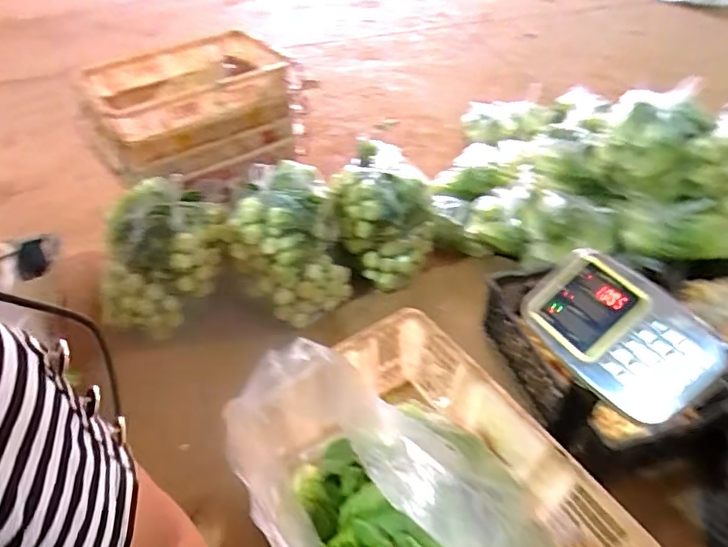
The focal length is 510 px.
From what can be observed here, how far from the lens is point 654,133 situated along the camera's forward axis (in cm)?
162.5

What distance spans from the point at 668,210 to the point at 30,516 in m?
1.85

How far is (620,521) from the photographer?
2.005ft

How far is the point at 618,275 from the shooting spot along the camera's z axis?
28.05 inches

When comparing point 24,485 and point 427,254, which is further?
point 427,254

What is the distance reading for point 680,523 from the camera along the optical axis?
1.25 metres

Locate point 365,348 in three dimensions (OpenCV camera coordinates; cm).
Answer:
(0.3, 12.0, 80.9)

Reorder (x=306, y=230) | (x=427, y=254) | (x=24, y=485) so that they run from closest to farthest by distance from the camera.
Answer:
(x=24, y=485), (x=306, y=230), (x=427, y=254)

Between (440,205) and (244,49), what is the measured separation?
930 millimetres

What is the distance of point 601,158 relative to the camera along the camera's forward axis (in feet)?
5.76

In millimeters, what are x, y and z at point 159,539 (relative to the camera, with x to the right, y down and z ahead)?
(-119, 155, 296)

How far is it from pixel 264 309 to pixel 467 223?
0.82 metres

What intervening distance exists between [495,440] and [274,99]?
147.8 centimetres

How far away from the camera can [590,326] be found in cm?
70.7

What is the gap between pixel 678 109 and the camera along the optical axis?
5.535 ft

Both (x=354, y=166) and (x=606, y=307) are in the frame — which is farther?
(x=354, y=166)

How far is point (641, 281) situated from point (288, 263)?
1.05m

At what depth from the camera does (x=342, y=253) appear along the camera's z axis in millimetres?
1777

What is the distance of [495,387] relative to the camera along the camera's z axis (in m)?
0.74

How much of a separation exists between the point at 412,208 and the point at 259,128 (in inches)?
25.31

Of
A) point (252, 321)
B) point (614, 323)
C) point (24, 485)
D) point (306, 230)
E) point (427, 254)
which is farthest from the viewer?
point (427, 254)

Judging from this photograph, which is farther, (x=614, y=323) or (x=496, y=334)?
(x=496, y=334)

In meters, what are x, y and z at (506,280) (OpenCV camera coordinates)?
(0.440, 0.022, 1.567)
